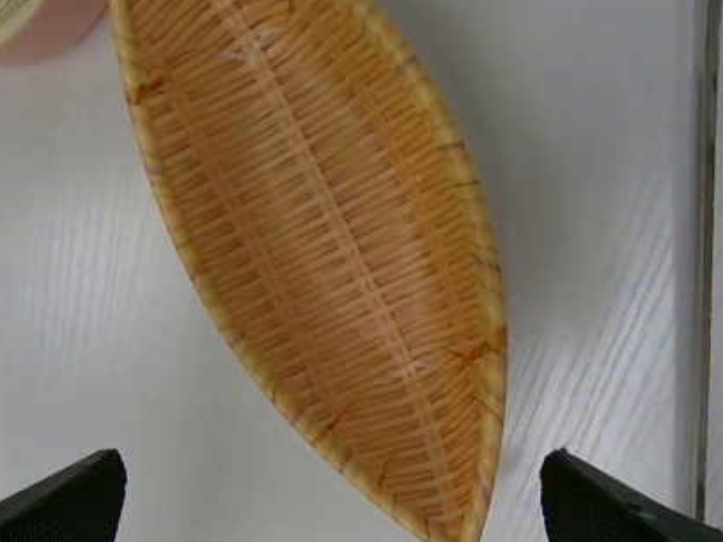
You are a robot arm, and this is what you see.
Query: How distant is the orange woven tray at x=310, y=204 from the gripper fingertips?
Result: Estimated at 135mm.
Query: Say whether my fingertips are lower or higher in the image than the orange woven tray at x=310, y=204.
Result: In the image, the fingertips appear lower than the orange woven tray at x=310, y=204.
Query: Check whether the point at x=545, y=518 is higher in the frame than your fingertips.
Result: No.
